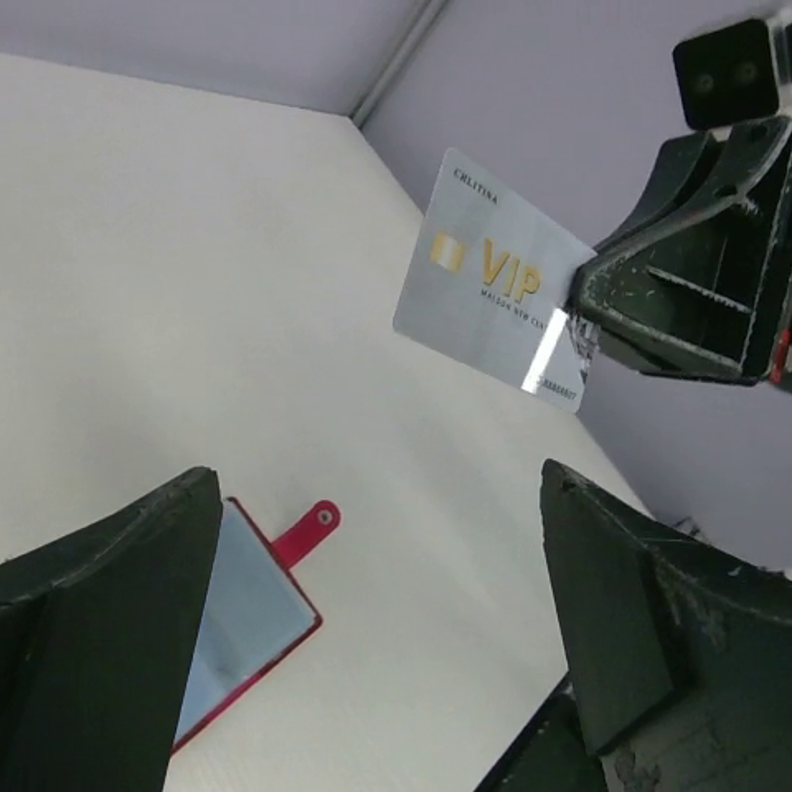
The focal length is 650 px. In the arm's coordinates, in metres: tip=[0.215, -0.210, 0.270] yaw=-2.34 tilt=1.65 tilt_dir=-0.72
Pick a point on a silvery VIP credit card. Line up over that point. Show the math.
Silvery VIP credit card: at (490, 271)
Going straight down, the gripper lands at: (87, 759)
Error right in the image ≈ 0.020 m
Error up in the image ≈ 0.065 m
Image right, in the arm's axes = (cos(yaw), sin(yaw)) = (cos(-2.34), sin(-2.34)) = (-0.696, -0.718)
Image up, in the arm's axes = (-sin(yaw), cos(yaw)) = (0.718, -0.696)
Move = error right × image right + error up × image up = 0.020 × (-0.696, -0.718) + 0.065 × (0.718, -0.696) = (0.033, -0.060) m
Goal = tip + move = (0.215, -0.210) + (0.033, -0.060) = (0.248, -0.270) m
Length of the move = √(0.033² + (-0.060)²) = 0.068 m
Lined up before the move (within 0.02 m)? 0.068 ≥ 0.02, so no
